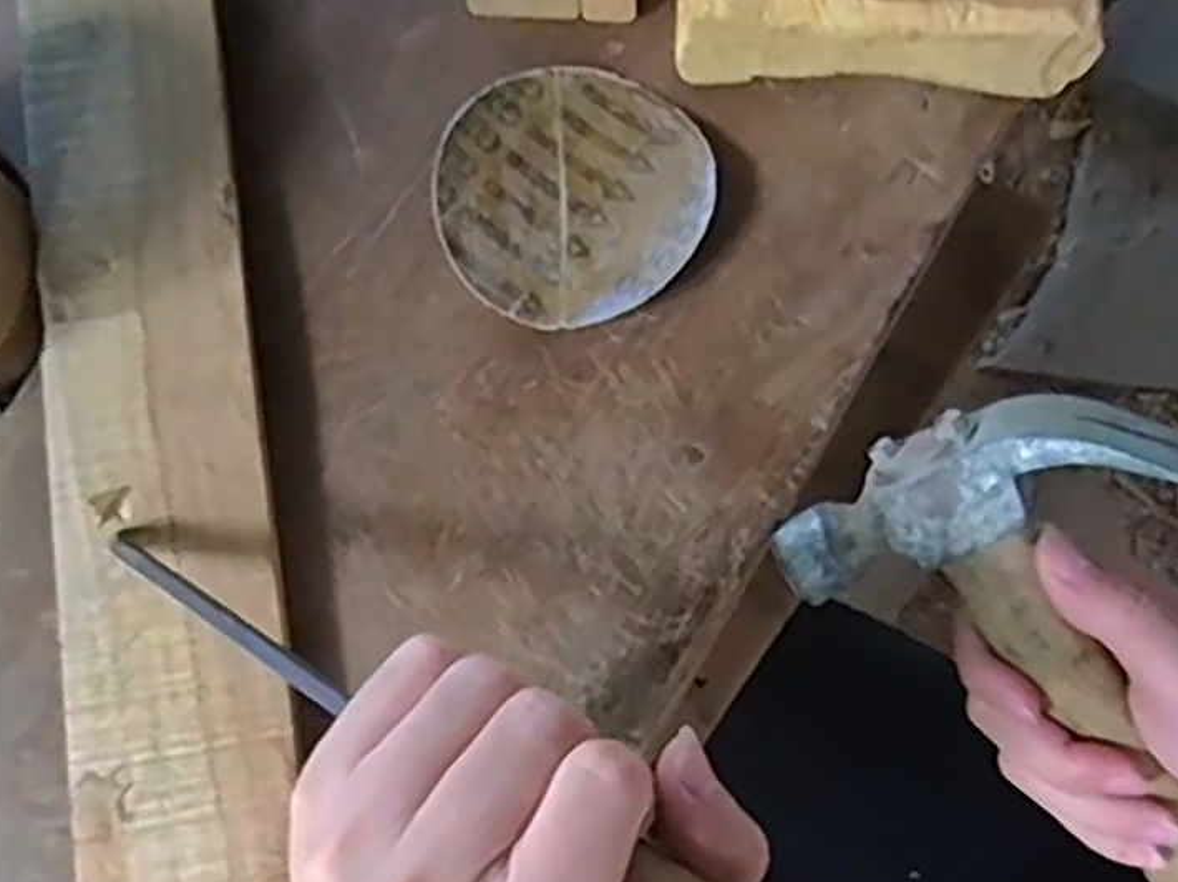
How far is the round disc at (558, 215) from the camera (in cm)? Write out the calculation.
Edge pixels: (431, 195), (718, 195)
True size ≈ 9.4 cm
Size in the image = 718 − 431 = 287 px
Focal length ≈ 1160 px
Distance = focal length × true size / size in the image = 1160 × 9.4 / 287 = 38.0 cm
